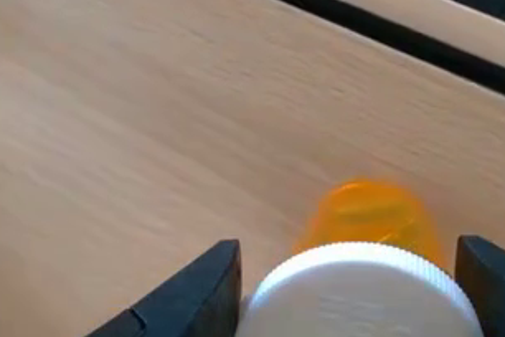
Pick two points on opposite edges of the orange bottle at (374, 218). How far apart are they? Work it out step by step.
Physical size ~ 3.6 cm
Endpoints: (315, 214), (433, 222)
Size in the image = sqrt((433 - 315)**2 + (222 - 214)**2) = 118 px
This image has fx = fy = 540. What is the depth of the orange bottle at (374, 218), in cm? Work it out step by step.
Distance from the camera = focal length * physical size / size in the image = 540 * 3.6 / 118 = 16.5 cm
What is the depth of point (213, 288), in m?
0.082
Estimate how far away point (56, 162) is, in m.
0.183
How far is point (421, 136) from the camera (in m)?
0.161
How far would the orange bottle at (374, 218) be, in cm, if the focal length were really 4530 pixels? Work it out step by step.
Distance from the camera = focal length * physical size / size in the image = 4530 * 3.6 / 118 = 138.2 cm
